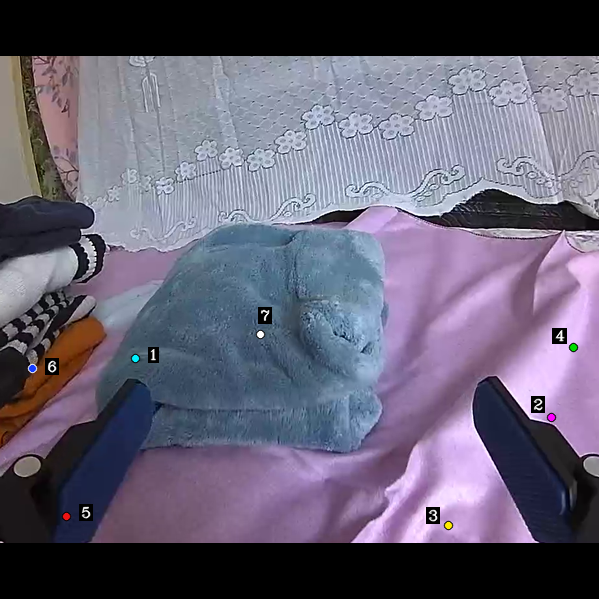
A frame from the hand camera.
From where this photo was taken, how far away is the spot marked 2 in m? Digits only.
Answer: 0.209
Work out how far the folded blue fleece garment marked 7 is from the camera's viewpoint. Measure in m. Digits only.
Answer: 0.229
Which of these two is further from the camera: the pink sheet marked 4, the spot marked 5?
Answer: pink sheet marked 4
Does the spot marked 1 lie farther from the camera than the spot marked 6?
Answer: No
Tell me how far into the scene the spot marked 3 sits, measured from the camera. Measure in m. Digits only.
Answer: 0.158
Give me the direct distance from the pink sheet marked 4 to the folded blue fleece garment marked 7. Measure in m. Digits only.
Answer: 0.230
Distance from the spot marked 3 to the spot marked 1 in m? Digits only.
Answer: 0.192
